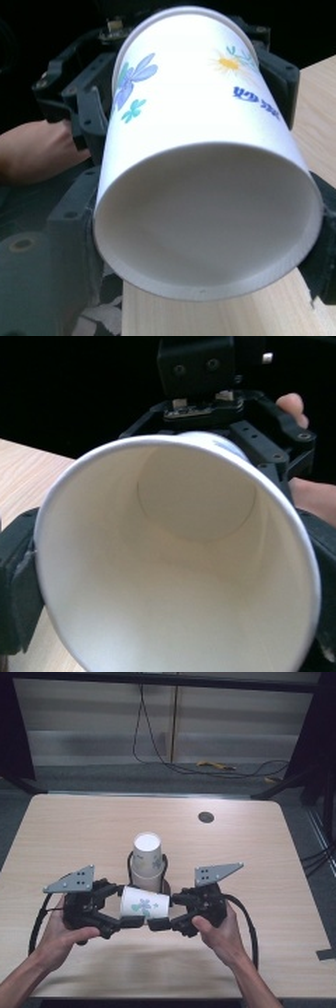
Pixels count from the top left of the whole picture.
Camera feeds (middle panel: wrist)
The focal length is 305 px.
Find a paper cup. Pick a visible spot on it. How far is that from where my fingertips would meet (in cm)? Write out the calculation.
Where the fingertips would meet: at (159, 524), depth ≈ 11.4 cm
Paper cup: at (175, 555), depth ≈ 11.4 cm
Forward = object depth − fingertip depth = 11.4 − 11.4 = 0.0 cm
Right of the fingertips ≈ 0.6 cm
Down from the fingertips ≈ 1.2 cm
Straight-line distance = √(forward² + right² + down²) = √(0.0² + 0.6² + 1.2²) = 1.3 cm
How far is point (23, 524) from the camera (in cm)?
8.0
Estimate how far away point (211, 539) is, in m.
0.116
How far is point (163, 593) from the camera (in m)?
0.100
